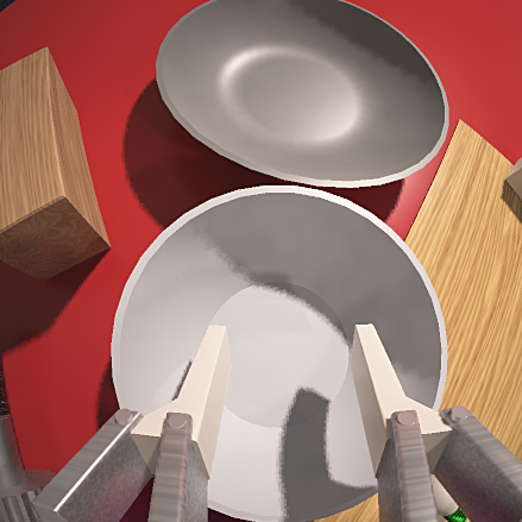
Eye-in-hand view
How much should the claw move across and up or down to aim at the bowl at (303, 90)? Roughly is fine. 9 mm to the right and 98 mm up.
need to line the fingers up with the block at (33, 173), which way, left or right? Left, I think.
For the next grasp on the spot at pixel (124, 49), shift left or shift right? Hmm, left.
gripper has to go left to reach the spot at pixel (341, 253)? True or false? False.
